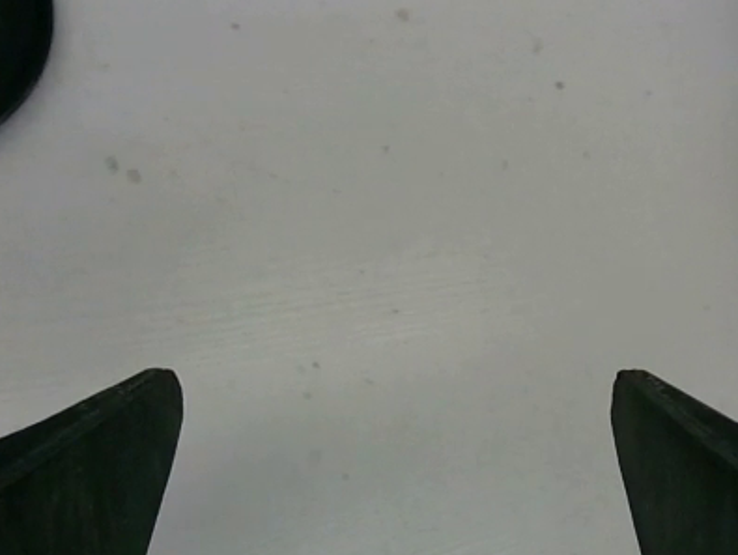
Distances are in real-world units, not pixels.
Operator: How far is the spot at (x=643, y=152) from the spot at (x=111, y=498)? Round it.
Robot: 42 cm
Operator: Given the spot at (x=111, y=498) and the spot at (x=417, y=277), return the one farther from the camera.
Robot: the spot at (x=417, y=277)
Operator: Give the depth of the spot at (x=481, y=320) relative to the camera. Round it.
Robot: 41 cm
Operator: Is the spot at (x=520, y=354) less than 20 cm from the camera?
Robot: no
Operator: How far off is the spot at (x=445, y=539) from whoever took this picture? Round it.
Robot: 38 cm
